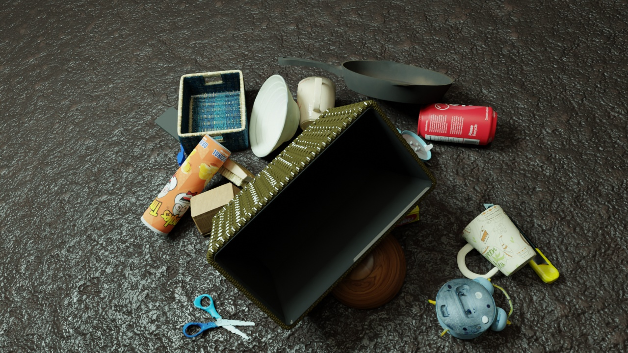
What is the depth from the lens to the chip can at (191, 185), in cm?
90.1
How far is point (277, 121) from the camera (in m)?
0.932
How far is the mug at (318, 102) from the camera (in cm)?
96.2
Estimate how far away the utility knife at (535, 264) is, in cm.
77.5
